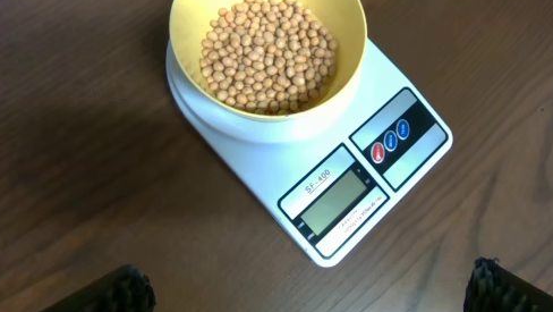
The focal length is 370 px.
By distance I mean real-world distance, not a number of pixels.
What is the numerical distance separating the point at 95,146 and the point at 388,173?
0.720 feet

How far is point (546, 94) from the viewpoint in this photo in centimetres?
31.9

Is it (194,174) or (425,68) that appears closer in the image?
(194,174)

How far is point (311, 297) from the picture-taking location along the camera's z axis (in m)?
0.265

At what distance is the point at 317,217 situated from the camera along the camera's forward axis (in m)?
0.262

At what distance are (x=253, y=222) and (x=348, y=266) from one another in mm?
78

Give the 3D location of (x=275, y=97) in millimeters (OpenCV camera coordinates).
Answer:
(0, -40, 249)

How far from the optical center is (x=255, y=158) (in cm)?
26.6

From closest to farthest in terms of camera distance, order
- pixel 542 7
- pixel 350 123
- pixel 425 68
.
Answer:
pixel 350 123 → pixel 425 68 → pixel 542 7

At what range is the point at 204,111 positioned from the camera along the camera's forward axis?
259 millimetres

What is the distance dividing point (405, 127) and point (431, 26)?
117 millimetres

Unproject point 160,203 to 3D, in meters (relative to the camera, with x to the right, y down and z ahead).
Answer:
(-0.084, 0.035, 0.277)

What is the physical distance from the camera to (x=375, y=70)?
0.288 metres

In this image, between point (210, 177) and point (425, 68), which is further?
point (425, 68)

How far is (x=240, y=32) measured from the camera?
25.9cm

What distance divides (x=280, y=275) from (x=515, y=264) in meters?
0.190

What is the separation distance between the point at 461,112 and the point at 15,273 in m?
0.359

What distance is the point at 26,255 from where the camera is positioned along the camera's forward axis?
0.868 feet

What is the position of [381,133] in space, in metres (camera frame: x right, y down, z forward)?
(0.081, -0.017, 0.278)

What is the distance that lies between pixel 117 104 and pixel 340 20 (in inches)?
7.07

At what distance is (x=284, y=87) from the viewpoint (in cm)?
25.1

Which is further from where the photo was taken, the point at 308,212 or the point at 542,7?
the point at 542,7

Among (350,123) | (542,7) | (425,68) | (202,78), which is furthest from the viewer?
(542,7)
